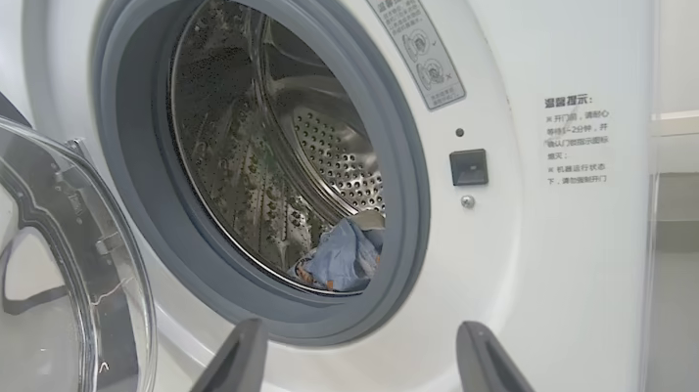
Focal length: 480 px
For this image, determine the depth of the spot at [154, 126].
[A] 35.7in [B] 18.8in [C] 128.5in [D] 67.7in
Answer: B
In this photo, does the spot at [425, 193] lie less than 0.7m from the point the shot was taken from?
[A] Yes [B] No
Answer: A
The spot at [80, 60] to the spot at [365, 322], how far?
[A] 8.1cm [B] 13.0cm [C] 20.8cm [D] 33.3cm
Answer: D
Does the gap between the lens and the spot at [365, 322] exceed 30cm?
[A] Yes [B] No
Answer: A
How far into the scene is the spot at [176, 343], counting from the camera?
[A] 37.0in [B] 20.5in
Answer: B
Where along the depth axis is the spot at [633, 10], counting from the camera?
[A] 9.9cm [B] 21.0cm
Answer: B
